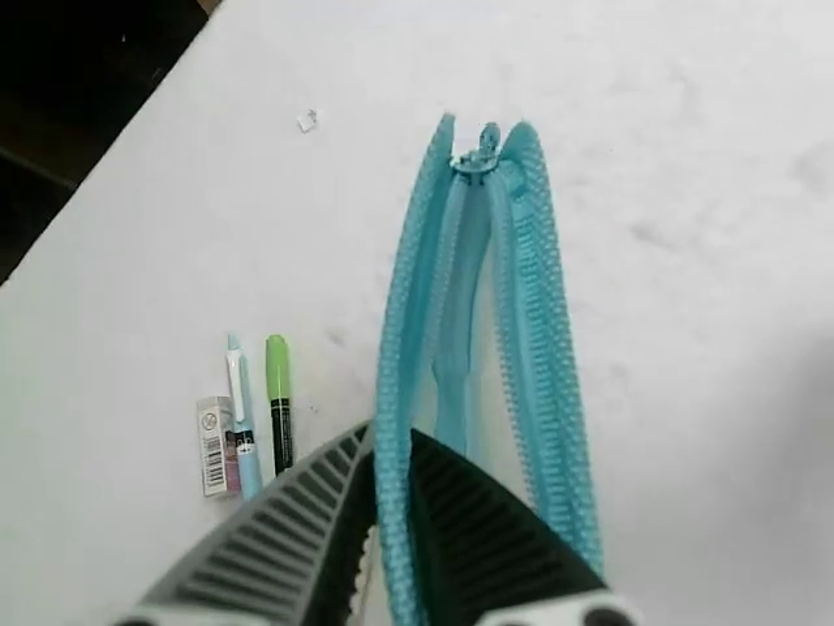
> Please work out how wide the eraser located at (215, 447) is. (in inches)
I'd put it at 0.8in.
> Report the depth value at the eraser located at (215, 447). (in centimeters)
The depth is 35.3cm.
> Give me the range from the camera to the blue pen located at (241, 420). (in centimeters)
I'd estimate 35.6cm.
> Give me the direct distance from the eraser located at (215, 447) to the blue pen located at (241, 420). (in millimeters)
~22mm
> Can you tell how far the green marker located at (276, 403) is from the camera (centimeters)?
Somewhere near 35.1cm.
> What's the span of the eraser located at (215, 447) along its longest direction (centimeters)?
Looks like 5.8cm.
